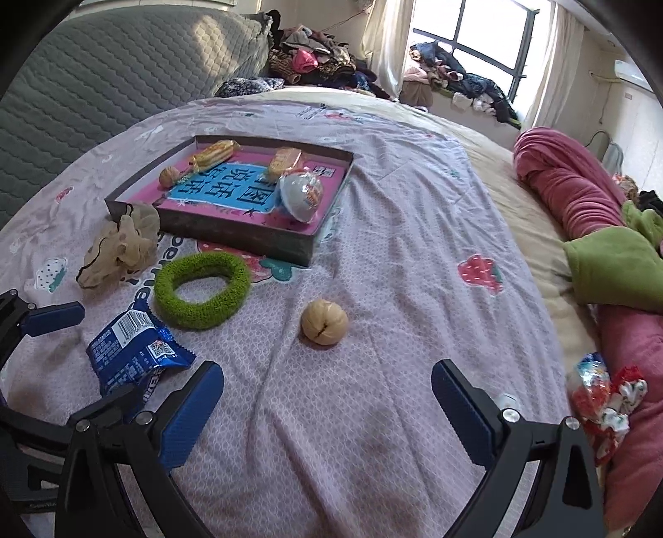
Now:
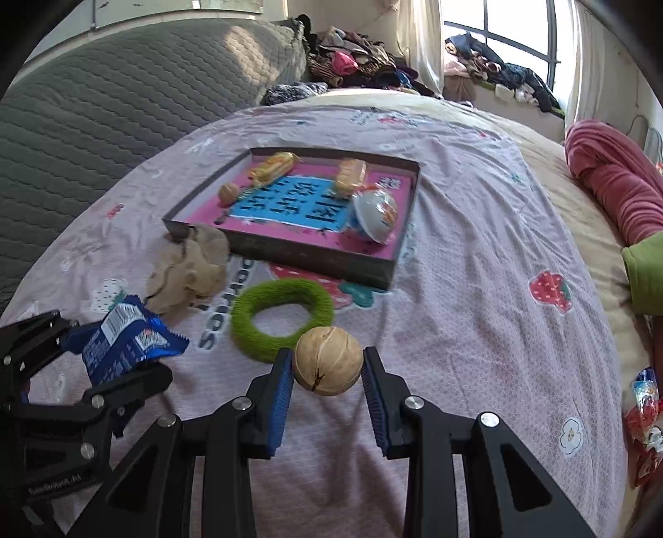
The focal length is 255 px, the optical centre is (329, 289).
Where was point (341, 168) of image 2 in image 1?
[276, 155]
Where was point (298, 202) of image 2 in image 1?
[231, 187]
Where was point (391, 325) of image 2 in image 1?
[306, 297]
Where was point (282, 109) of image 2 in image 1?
[234, 101]
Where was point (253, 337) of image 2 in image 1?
[172, 303]
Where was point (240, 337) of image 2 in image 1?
[161, 303]
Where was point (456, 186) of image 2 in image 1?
[390, 177]
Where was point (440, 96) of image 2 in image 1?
[396, 99]
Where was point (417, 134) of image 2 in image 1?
[360, 130]
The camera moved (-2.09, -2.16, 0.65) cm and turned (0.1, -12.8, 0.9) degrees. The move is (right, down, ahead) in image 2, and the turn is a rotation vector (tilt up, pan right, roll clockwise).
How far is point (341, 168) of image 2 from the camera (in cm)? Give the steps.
Same point in image 1: (276, 155)
Lens distortion: too large to triangulate
Estimated depth ~ 32.2 cm
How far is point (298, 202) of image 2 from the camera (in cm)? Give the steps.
Same point in image 1: (231, 187)
Lens distortion: too large to triangulate
Estimated depth ~ 31.7 cm
